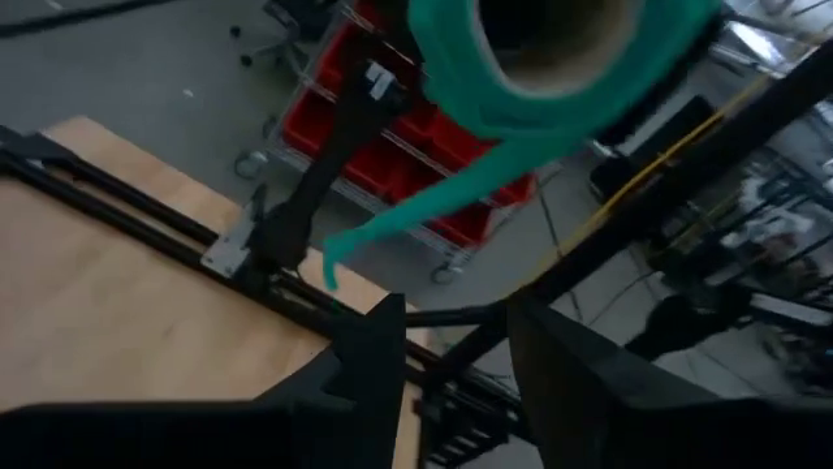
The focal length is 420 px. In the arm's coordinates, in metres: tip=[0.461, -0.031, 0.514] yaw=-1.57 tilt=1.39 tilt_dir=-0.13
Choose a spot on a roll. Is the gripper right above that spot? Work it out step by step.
Roll: at (547, 59)
Spot straight below the gripper: below the picture
Error right in the picture: about -0.020 m
Error up in the picture: about 0.018 m
Picture right, in the arm's axes = (cos(yaw), sin(yaw)) = (cos(-1.57), sin(-1.57)) = (0.001, -1.000)
Picture up, in the arm's axes = (-sin(yaw), cos(yaw)) = (1.000, 0.001)
Move = error right * picture right + error up * picture up = -0.020 * (0.001, -1.000) + 0.018 * (1.000, 0.001) = (0.018, 0.020) m
Target = tip + move = (0.461, -0.031) + (0.018, 0.020) = (0.479, -0.011) m
Length of the move = sqrt(0.018^2 + 0.020^2) = 0.027 m
Lined up (within 0.02 m)? 0.027 >= 0.02, so no
